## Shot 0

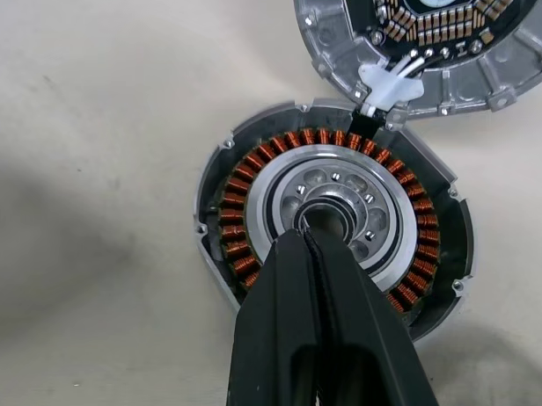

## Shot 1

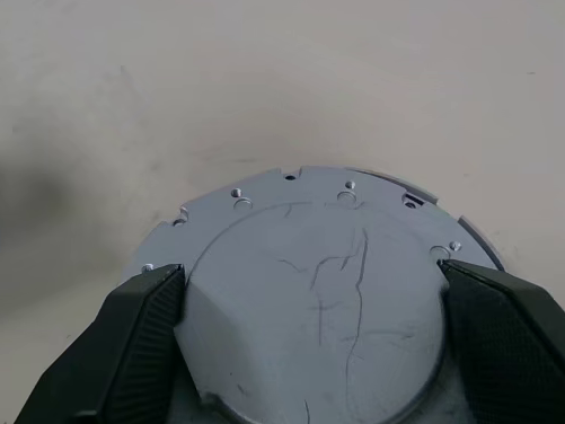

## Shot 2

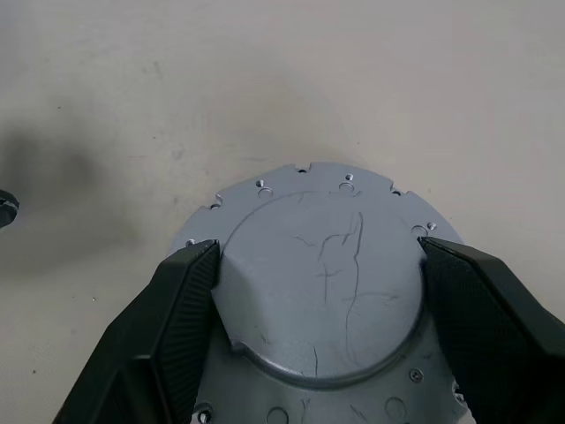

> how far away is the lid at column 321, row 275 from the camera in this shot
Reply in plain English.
0.090m from the camera.
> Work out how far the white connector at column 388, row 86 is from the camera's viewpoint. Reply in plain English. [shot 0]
Its depth is about 0.128m.
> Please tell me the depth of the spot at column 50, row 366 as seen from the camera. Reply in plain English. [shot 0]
It's 0.111m away.
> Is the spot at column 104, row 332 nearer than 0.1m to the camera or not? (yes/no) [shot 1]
yes
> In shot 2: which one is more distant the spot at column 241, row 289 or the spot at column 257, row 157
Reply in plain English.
Farther: the spot at column 257, row 157
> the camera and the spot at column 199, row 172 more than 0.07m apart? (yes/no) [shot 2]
yes
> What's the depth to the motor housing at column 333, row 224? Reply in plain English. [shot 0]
0.122m from the camera.
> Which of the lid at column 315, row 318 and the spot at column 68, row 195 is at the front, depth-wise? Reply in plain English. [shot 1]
That would be the lid at column 315, row 318.
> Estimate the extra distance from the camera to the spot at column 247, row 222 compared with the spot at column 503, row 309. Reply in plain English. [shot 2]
Around 0.039m deeper.
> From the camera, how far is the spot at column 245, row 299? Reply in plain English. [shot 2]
Roughly 0.087m from the viewpoint.
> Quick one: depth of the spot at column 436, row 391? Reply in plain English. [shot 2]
Somewhere near 0.077m.
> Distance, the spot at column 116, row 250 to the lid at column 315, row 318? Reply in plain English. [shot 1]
Approximately 0.090m.
